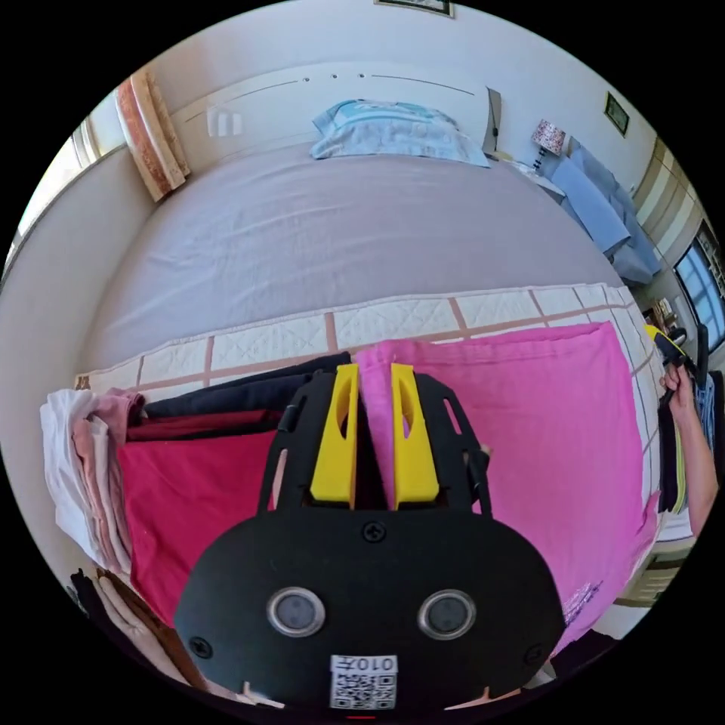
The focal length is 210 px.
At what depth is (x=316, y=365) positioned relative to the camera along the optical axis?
10.04 inches

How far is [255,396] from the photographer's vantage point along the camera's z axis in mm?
228

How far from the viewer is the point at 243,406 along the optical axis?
225 millimetres
